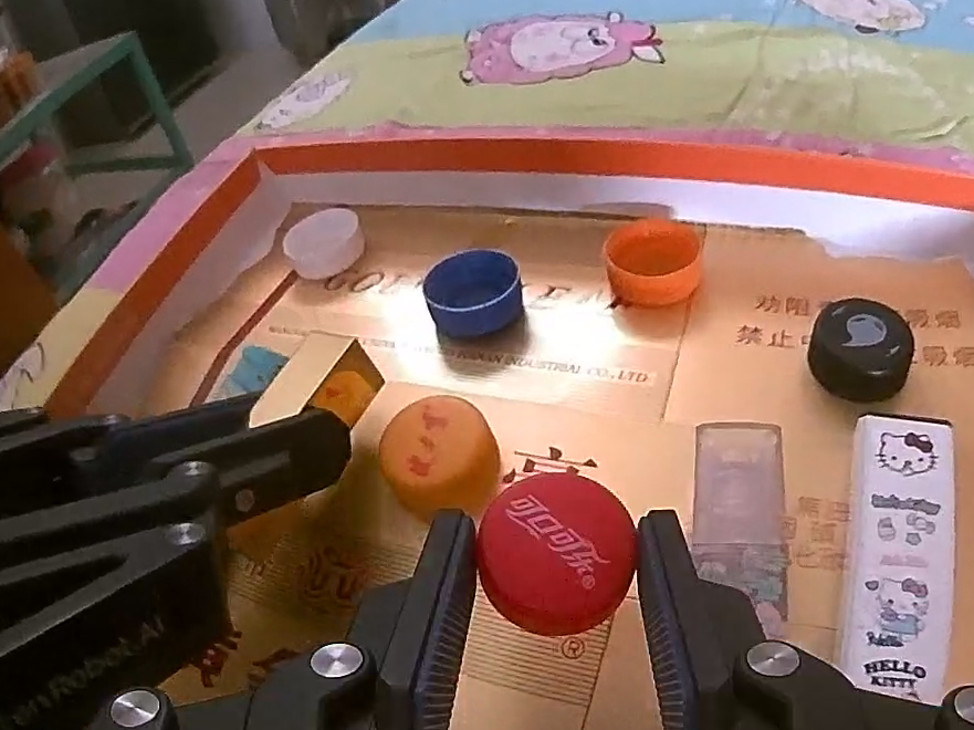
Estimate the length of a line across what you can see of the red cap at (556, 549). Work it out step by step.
Actual size ≈ 3.0 cm
Opposite edges: (556, 473), (556, 635)
Size in pixels = 635 − 473 = 162 px
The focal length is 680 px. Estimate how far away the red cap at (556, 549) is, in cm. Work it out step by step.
Distance = focal length × actual size ÷ size in pixels = 680 × 3.0 ÷ 162 = 12.6 cm
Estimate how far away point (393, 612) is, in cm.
8.8
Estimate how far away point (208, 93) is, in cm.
221.5
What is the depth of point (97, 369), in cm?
19.8
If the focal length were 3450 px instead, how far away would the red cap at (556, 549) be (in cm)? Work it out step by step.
Distance = focal length × actual size ÷ size in pixels = 3450 × 3.0 ÷ 162 = 63.9 cm
